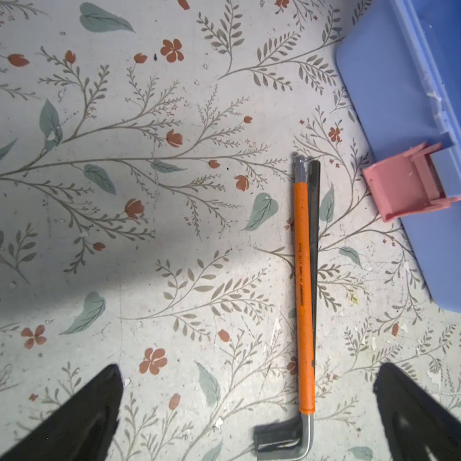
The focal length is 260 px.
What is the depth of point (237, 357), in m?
0.19
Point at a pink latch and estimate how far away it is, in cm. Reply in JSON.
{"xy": [403, 181], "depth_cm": 20.5}
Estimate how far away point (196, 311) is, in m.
0.18
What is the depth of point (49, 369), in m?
0.15
